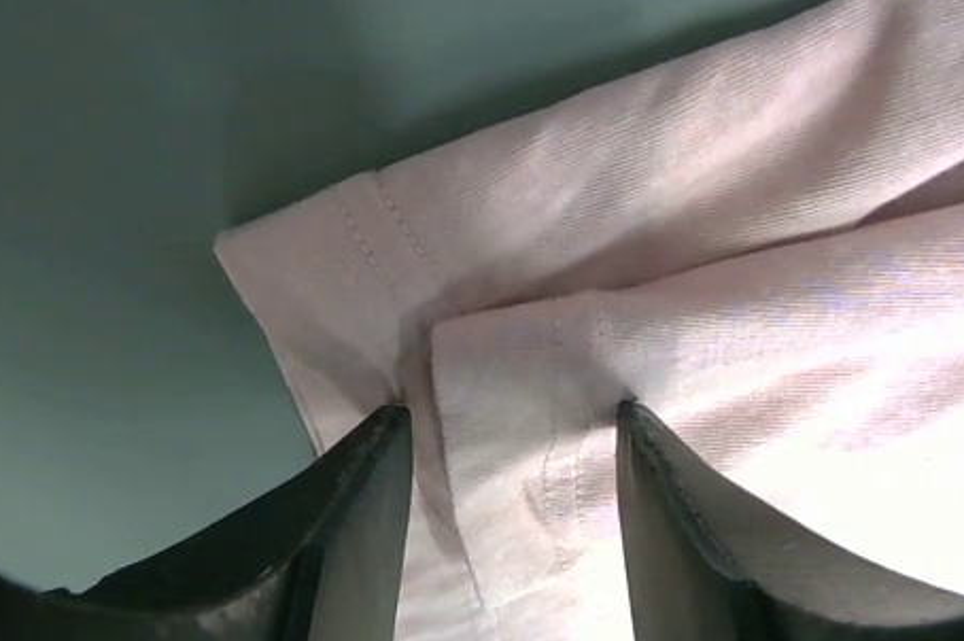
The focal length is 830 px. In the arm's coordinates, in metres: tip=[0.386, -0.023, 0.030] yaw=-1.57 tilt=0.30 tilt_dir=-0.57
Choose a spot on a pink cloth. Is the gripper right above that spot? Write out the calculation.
Pink cloth: pixel (865, 234)
Going straight down, the gripper lands at: (508, 414)
Gap right in the image ~ 0.061 m
Gap up in the image ~ 0.032 m
Image right, in the arm's axes = (cos(yaw), sin(yaw)) = (cos(-1.57), sin(-1.57)) = (0.001, -1.000)
Image up, in the arm's axes = (-sin(yaw), cos(yaw)) = (1.000, 0.001)
Move = gap right * image right + gap up * image up = 0.061 * (0.001, -1.000) + 0.032 * (1.000, 0.001) = (0.032, -0.061) m
New position = tip + move = (0.386, -0.023) + (0.032, -0.061) = (0.418, -0.084) m
Length of the move = sqrt(0.032**2 + (-0.061)**2) = 0.069 m
Lined up (within 0.02 m)? 0.069 >= 0.02, so no
